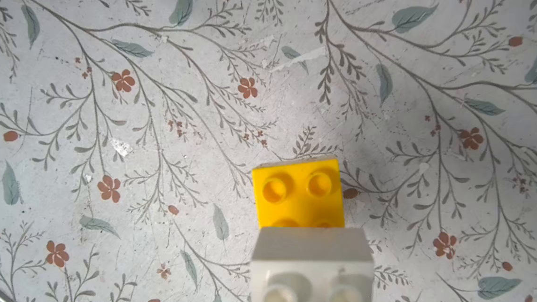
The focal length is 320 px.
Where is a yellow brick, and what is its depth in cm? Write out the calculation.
Pixel: (298, 191)
Edges: (255, 201), (341, 192)
Size in the image = √((341 - 255)² + (201 - 192)²) = 86 px
Actual size ≈ 3.2 cm
Depth = focal length × actual size / size in the image = 320 × 3.2 / 86 = 11.9 cm
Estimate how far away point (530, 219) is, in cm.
23.4
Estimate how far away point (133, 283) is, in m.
0.240
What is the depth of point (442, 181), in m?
0.231
